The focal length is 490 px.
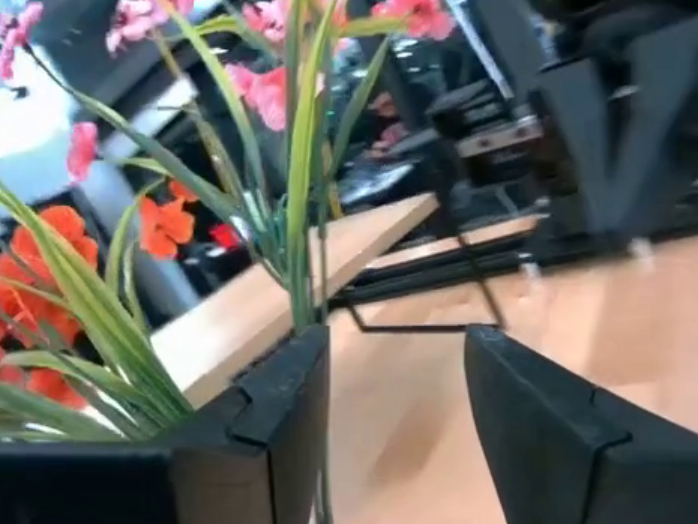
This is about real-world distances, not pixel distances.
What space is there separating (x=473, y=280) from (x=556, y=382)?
0.515 m

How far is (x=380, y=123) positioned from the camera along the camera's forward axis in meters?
2.405

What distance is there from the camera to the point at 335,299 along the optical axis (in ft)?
2.349

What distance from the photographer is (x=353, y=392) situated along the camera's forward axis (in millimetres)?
482

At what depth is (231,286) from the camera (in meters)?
0.478

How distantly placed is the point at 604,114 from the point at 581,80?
0.019 m

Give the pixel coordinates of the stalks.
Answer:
[299, 230]

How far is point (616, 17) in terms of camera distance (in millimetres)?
198

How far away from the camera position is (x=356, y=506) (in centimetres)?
33.8

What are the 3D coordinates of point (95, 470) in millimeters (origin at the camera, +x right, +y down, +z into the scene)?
(-19, 15, 35)

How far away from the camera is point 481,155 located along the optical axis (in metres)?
0.257

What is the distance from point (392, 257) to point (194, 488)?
2.320 ft

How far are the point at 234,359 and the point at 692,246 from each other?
401 millimetres

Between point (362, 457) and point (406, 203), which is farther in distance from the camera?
point (406, 203)

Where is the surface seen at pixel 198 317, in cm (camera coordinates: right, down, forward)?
(-13.1, 4.9, 42.2)

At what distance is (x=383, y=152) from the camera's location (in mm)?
2419

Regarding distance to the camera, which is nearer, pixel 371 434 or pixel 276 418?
pixel 276 418
